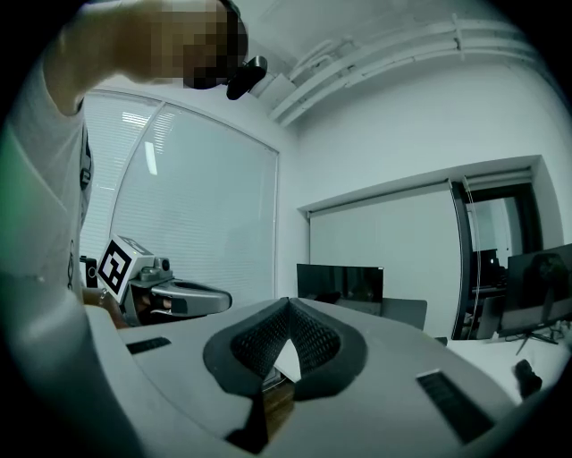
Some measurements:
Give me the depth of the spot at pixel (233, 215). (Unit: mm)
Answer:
1059 mm
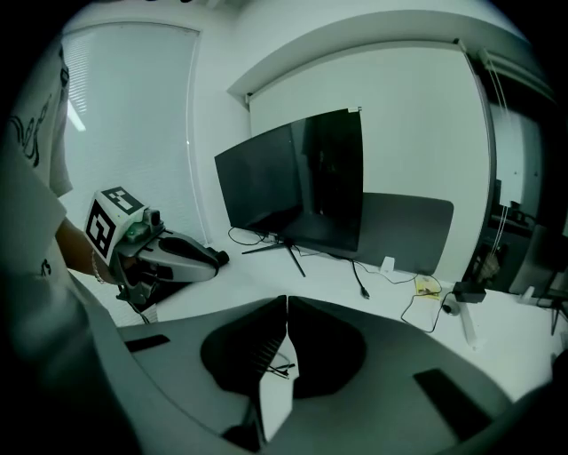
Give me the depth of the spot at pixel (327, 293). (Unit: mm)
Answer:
358 mm
